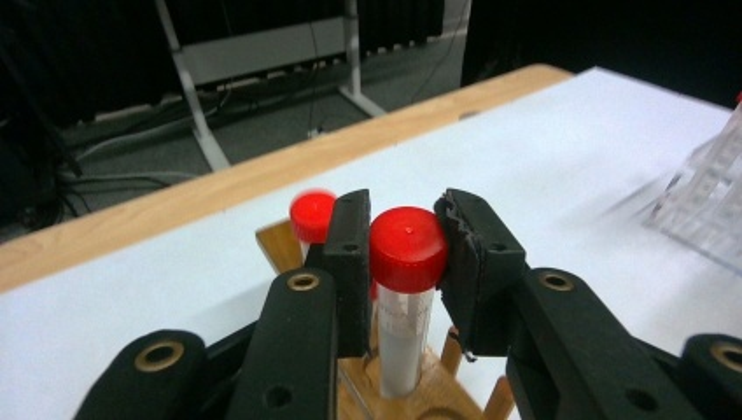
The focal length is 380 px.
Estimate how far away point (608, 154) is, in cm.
41.7
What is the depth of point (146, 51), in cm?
177.6
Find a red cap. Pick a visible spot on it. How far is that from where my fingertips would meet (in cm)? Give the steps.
Where the fingertips would meet: at (403, 235), depth: about 11.4 cm
Red cap: at (408, 249), depth: about 8.4 cm
Forward = object depth - fingertip depth = 8.4 - 11.4 = -3.0 cm
Right of the fingertips: about -0.1 cm
Down from the fingertips: about 0.1 cm
Distance = sqrt(forward^2 + right^2 + down^2) = sqrt((-3.0)^2 + (-0.1)^2 + 0.1^2) = 3.0 cm
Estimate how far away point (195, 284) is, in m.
0.290
